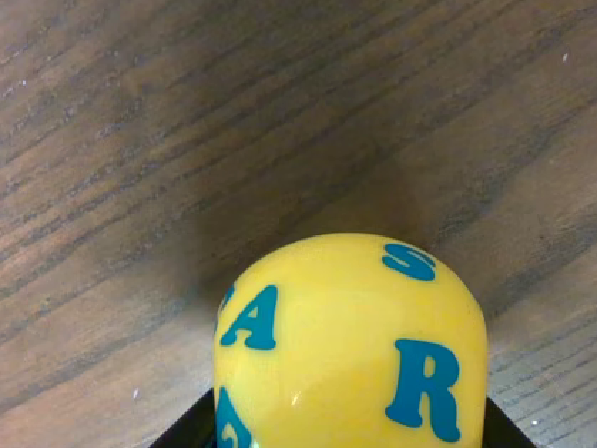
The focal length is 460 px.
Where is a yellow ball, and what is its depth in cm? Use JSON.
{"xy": [352, 333], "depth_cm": 7.4}
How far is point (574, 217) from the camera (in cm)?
11.8
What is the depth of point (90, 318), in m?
0.125
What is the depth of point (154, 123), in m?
0.118
